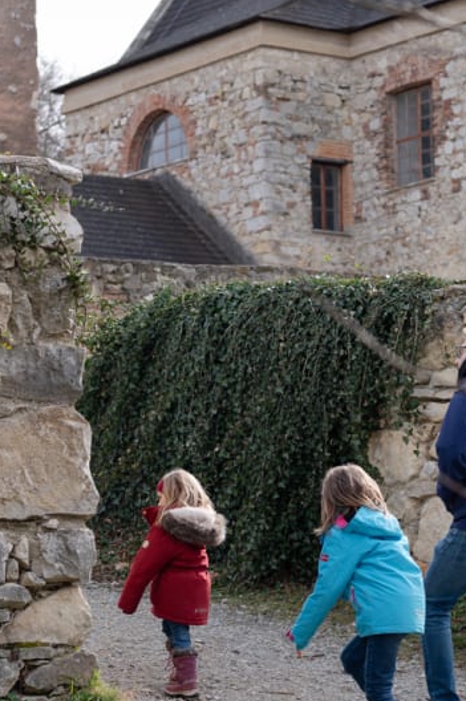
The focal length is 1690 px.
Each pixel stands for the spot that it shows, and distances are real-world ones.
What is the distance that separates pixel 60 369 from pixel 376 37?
643 inches

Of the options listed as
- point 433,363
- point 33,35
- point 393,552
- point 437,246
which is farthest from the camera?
point 33,35

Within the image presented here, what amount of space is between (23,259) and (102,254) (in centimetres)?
1314

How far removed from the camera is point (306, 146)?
914 inches

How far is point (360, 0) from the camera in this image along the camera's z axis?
3.03m

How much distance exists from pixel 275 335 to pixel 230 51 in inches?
460

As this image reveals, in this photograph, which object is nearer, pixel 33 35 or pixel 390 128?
pixel 390 128

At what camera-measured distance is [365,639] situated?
7001 mm

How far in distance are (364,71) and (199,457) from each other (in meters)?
11.8

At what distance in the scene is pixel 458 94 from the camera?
71.8 ft

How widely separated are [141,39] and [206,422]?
1517 centimetres

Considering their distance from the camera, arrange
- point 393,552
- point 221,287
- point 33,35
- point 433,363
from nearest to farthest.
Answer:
1. point 393,552
2. point 433,363
3. point 221,287
4. point 33,35

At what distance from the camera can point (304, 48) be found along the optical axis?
76.2 feet

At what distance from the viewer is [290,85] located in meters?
23.1

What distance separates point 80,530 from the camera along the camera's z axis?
7515mm

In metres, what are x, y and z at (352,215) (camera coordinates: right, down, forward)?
(1.66, -1.88, 23.54)

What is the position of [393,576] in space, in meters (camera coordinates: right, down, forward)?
(0.66, 0.93, 7.00)

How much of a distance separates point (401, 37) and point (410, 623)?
54.0 ft

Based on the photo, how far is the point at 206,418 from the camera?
1293 cm

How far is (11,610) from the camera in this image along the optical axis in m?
7.28

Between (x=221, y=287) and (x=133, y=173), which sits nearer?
(x=221, y=287)

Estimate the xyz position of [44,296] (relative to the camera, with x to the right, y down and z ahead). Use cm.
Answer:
(-85, -24, 762)
